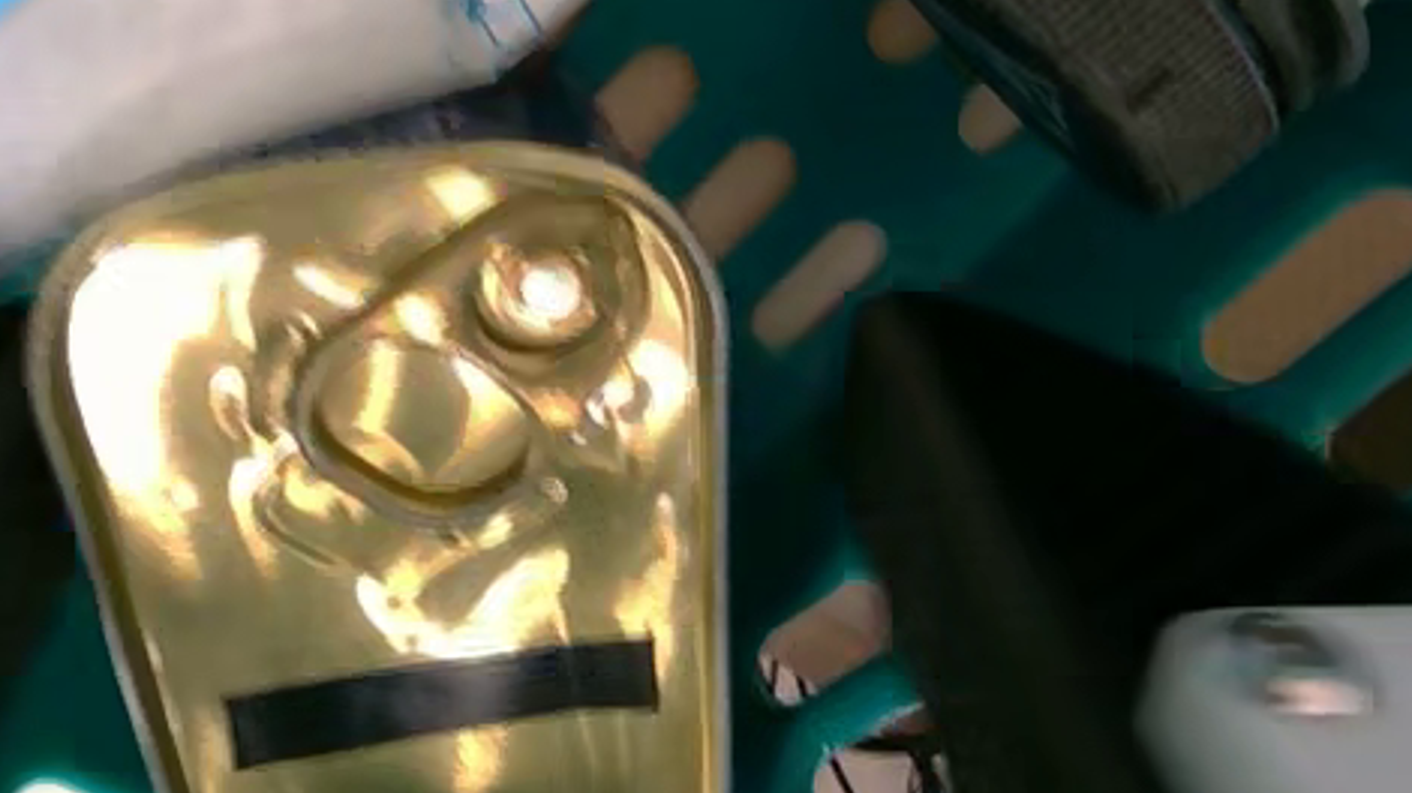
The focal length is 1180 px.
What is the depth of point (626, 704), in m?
0.117
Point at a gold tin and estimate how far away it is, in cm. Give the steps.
Position in the image: (380, 407)
Opposite edges: (91, 560), (719, 549)
Apparent size = √((719 − 91)² + (560 − 549)²) = 628 px
Actual size ≈ 5.7 cm
Depth = focal length × actual size / apparent size = 1180 × 5.7 / 628 = 10.7 cm
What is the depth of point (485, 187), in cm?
9.3
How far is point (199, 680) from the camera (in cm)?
11.0
